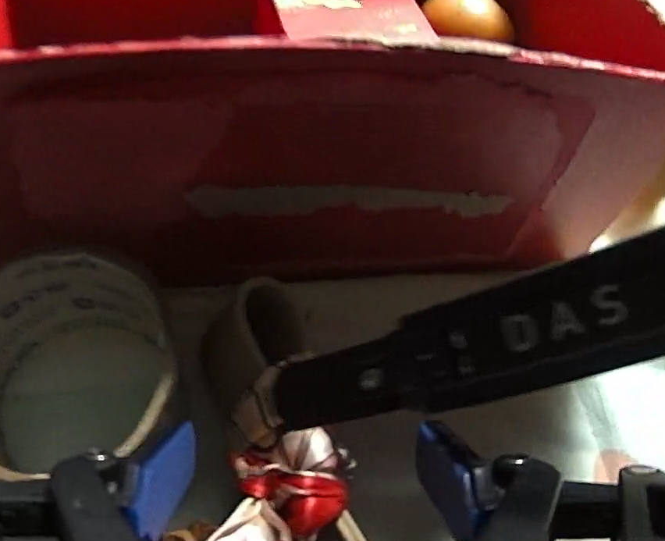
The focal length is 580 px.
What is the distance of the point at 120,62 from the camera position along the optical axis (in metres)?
0.134

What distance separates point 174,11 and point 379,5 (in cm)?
12.2

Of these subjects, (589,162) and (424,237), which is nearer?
(589,162)

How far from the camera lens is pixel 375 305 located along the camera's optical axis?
25.1 centimetres

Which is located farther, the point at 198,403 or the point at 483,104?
the point at 198,403

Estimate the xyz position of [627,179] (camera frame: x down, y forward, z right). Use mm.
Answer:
(-39, 219, 124)

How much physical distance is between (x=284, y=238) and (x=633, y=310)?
0.513ft

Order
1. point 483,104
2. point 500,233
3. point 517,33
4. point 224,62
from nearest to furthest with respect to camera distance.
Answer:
point 224,62 < point 483,104 < point 500,233 < point 517,33

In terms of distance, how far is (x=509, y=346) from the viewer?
0.093 m

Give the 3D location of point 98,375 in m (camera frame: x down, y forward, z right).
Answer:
(0.042, 0.217, -0.093)

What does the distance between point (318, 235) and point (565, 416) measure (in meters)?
0.135

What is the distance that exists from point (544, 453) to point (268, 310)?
13.1cm

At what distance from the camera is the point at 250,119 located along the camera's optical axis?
16.1cm

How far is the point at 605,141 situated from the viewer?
0.195 metres

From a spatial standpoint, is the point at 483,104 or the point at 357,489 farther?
the point at 357,489

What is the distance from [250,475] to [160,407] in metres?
0.033

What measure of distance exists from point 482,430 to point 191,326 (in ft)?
0.418

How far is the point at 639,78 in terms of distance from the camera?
166 millimetres

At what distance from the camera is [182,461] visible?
0.423 feet

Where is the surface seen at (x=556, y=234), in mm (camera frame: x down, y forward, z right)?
(-17, 252, 102)

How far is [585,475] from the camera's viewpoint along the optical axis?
0.738ft

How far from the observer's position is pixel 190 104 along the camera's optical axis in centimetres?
15.2

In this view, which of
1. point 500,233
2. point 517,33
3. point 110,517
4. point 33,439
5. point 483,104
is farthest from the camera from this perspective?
point 517,33
